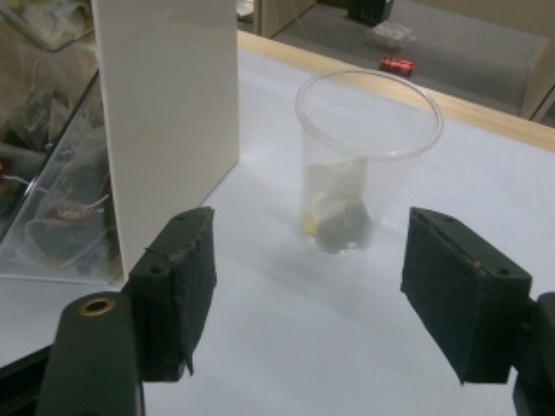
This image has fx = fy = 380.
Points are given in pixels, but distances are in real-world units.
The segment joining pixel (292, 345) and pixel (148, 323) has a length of 14.3 centimeters.
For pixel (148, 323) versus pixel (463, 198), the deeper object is pixel (463, 198).
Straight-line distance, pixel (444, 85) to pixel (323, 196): 163.9 centimeters.
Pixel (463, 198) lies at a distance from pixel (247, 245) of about 16.4 centimeters.
